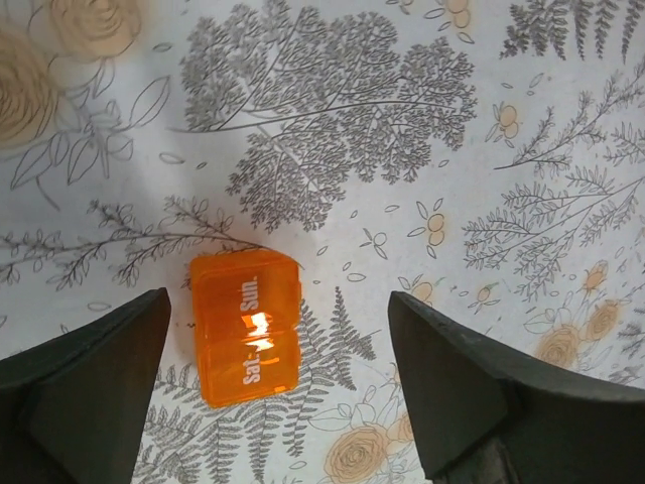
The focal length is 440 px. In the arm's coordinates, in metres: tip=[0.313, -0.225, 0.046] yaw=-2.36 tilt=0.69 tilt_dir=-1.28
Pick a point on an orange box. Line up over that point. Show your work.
Orange box: at (247, 287)
Spot straight below the gripper: (264, 288)
Offset right in the picture ≈ -0.006 m
Offset up in the picture ≈ 0.000 m
Picture right, in the arm's axes = (cos(yaw), sin(yaw)) = (cos(-2.36), sin(-2.36)) = (-0.710, -0.704)
Picture up, in the arm's axes = (-sin(yaw), cos(yaw)) = (0.704, -0.710)
Move = offset right × picture right + offset up × picture up = -0.006 × (-0.710, -0.704) + 0.000 × (0.704, -0.710) = (0.004, 0.004) m
Goal = tip + move = (0.313, -0.225) + (0.004, 0.004) = (0.317, -0.221) m
Length of the move = √(0.004² + 0.004²) = 0.006 m
Lined up to begin with (within 0.02 m)? 0.006 < 0.02, so yes
